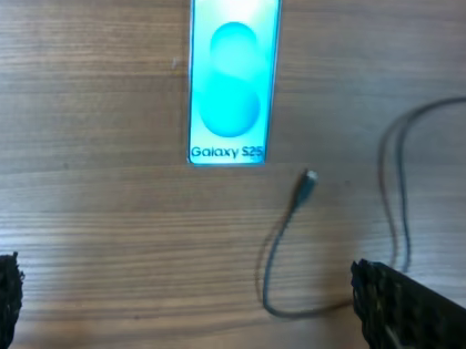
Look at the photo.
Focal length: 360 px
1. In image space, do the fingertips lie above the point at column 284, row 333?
Yes
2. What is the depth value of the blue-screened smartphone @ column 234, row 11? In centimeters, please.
About 28.5 cm
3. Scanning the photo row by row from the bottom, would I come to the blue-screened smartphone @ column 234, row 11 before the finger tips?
No
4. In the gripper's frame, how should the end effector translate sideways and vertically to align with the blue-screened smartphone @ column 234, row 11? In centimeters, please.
Right: 3.2 cm; up: 4.6 cm
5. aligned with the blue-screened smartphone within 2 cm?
No
